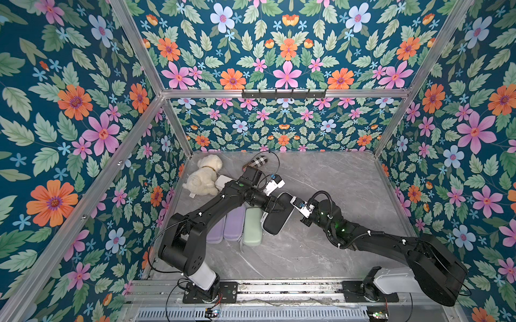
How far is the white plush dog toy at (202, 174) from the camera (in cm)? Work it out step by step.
Physical size ~ 22.2 cm
Opposite edges: (199, 194), (205, 154)
Apparent size = sqrt((205 - 199)**2 + (194 - 154)**2) = 40 px
Focal length ~ 200 px
Depth = focal length * physical size / apparent size = 200 * 22.2 / 40 = 111.0 cm
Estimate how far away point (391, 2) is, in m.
0.70
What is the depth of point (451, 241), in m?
0.77
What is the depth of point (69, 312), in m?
0.55
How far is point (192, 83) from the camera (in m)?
0.92
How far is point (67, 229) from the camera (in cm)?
51.1
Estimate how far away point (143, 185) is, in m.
0.87
